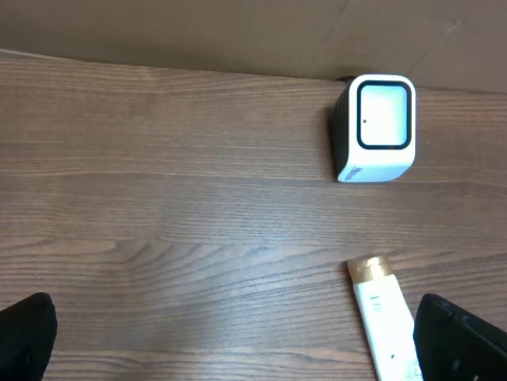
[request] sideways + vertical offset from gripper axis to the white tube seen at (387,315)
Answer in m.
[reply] 0.182 to the right, 0.232 down
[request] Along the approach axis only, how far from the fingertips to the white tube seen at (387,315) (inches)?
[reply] 8.8
